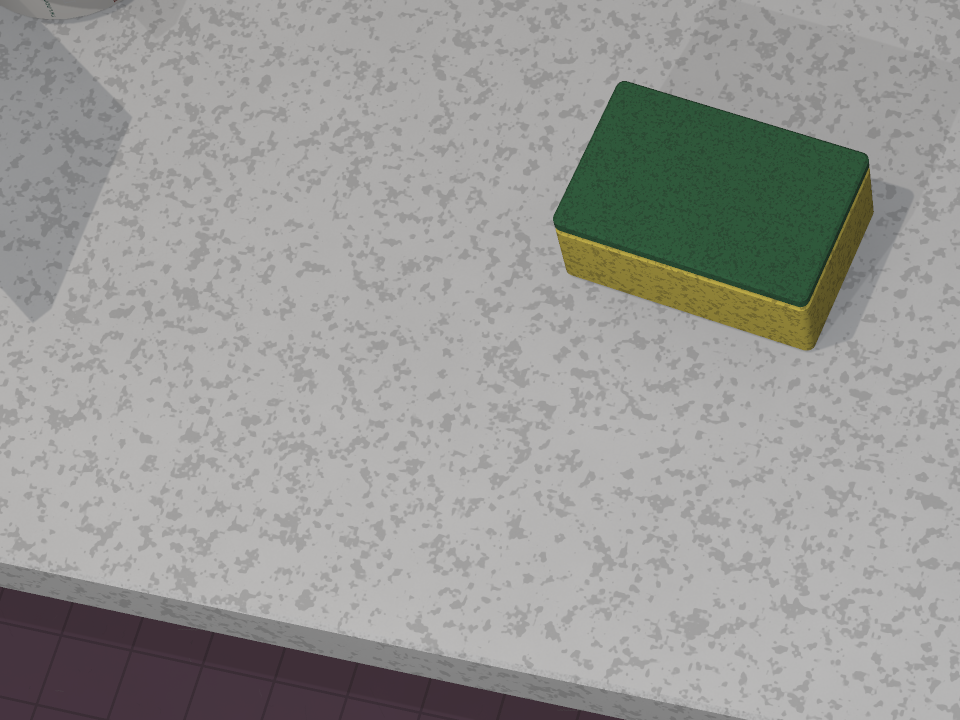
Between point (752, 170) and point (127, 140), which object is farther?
point (127, 140)

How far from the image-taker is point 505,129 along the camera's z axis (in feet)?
4.21

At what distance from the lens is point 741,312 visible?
1.22 m

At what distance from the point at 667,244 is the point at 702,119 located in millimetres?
52

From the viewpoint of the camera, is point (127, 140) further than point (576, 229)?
Yes

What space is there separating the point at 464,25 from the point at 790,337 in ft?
0.63

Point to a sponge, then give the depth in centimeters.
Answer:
(715, 214), 120.7 centimeters

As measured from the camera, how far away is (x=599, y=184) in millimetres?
1220

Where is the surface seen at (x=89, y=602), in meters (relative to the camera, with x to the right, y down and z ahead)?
(-0.143, 0.089, 1.247)

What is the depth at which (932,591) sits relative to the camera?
1173 mm

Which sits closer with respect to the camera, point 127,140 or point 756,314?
point 756,314

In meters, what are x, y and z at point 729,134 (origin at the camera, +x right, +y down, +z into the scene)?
(0.089, -0.081, 1.221)

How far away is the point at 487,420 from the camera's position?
1.23 m

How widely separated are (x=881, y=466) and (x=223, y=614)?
0.24 metres

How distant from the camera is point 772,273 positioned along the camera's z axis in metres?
1.19

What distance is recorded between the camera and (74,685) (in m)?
2.20

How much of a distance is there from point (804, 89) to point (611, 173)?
0.315ft

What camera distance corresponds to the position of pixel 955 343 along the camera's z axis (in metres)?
1.22
